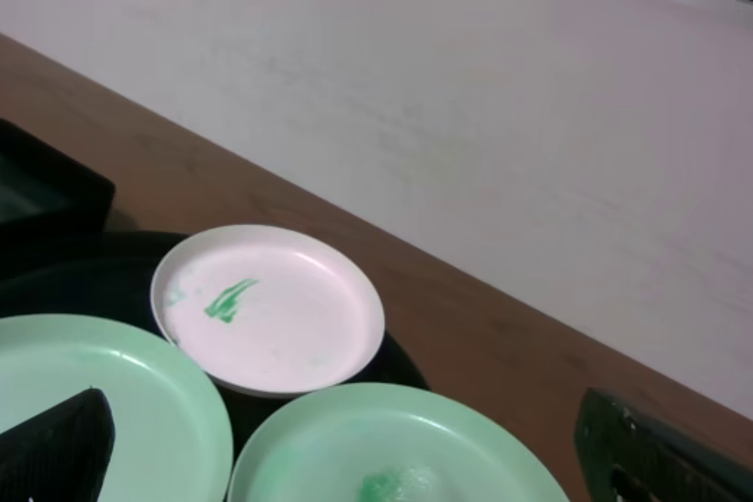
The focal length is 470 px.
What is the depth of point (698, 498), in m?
0.064
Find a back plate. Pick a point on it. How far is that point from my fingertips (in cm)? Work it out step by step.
Where the fingertips would meet: at (334, 432), depth ≈ 9.5 cm
Back plate: at (269, 308), depth ≈ 38.4 cm
Ahead = object depth − fingertip depth = 38.4 − 9.5 = 28.9 cm
Right of the fingertips ≈ -5.4 cm
Down from the fingertips ≈ 0.5 cm
Total distance = √(ahead² + right² + down²) = √(28.9² + (-5.4)² + 0.5²) = 29.4 cm
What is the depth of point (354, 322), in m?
0.392
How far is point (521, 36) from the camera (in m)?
0.511
